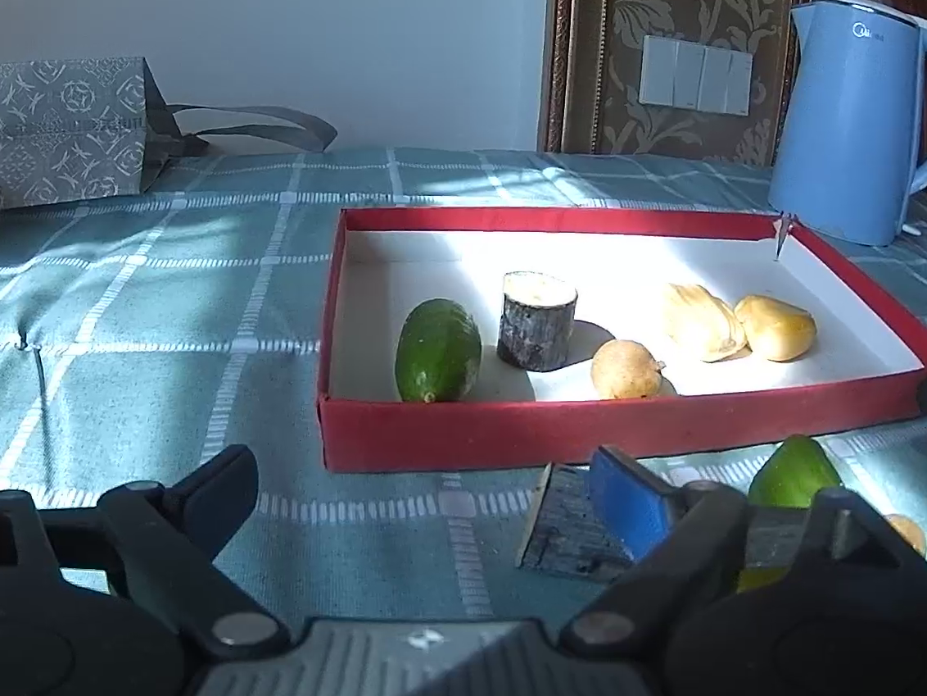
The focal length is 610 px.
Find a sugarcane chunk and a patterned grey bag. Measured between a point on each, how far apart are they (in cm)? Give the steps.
Sugarcane chunk: pixel (536, 320), depth ≈ 25.7 cm
Patterned grey bag: pixel (27, 134), depth ≈ 42.5 cm
Difference across the image ≈ 41.5 cm
Depth difference = 42.5 - 25.7 = 16.8 cm
Total distance = √(difference across the image² + depth difference²) = √(41.5² + 16.8²) = 44.8 cm
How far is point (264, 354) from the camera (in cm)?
27.7
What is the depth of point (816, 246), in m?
0.349
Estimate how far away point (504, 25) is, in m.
0.678
